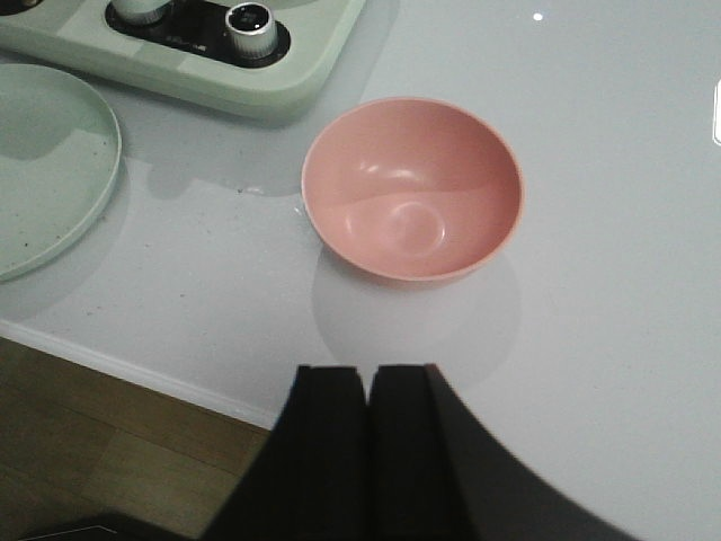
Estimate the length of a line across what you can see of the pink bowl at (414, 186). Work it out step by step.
Actual span ≈ 13.6 cm
Opposite edges: (302, 189), (522, 189)
Span in the image = 522 − 302 = 220 px
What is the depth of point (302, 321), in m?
0.35
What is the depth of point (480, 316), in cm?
35.9
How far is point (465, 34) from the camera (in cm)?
48.3
